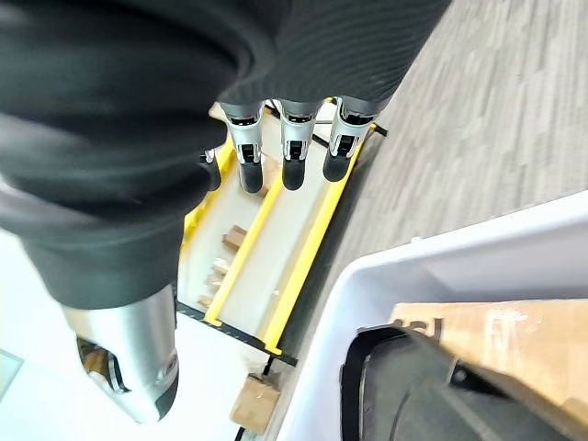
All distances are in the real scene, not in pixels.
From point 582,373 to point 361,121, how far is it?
5.66 inches

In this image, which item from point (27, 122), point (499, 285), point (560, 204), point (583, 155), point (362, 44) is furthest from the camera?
point (583, 155)

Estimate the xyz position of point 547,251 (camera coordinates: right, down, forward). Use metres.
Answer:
(0.137, 0.008, 0.150)

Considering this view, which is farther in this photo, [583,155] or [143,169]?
[583,155]

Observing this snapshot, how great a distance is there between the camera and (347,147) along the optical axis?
6.01 inches

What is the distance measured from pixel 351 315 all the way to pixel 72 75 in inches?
11.85

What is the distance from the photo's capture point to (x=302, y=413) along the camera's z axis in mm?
297

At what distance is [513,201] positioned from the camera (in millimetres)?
601

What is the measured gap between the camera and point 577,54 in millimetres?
602

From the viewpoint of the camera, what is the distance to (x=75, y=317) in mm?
62

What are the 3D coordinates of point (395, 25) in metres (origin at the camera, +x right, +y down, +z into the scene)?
(0.024, -0.044, 0.061)

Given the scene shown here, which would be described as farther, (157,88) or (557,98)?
(557,98)

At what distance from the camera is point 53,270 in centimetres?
5.5

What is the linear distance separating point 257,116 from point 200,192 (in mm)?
84

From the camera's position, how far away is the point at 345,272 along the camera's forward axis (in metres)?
0.307

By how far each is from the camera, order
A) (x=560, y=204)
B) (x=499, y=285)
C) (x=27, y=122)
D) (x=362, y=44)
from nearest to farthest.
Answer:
(x=27, y=122) < (x=362, y=44) < (x=560, y=204) < (x=499, y=285)

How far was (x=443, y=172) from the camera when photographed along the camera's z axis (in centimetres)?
83.5

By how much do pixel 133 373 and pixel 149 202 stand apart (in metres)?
0.044

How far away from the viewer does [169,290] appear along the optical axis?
0.070 meters

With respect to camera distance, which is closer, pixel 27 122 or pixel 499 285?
pixel 27 122

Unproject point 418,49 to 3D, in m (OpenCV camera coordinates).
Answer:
(0.034, -0.045, 0.071)

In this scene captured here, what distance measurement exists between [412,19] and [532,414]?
156 millimetres
